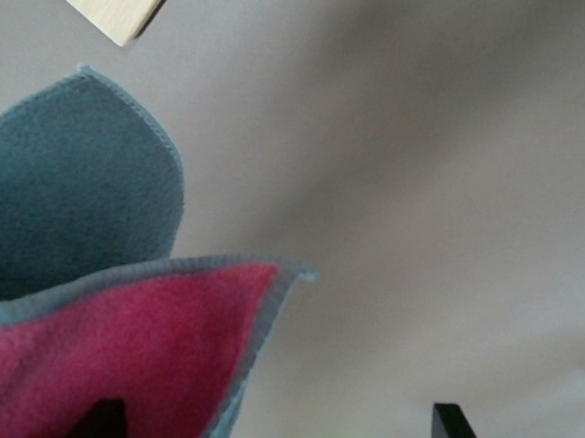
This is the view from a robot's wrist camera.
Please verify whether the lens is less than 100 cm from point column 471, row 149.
Yes
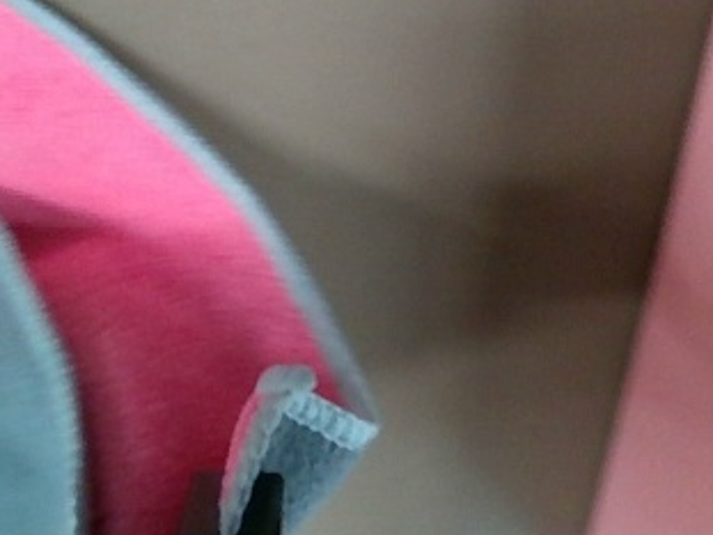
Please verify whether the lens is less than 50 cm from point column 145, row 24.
Yes
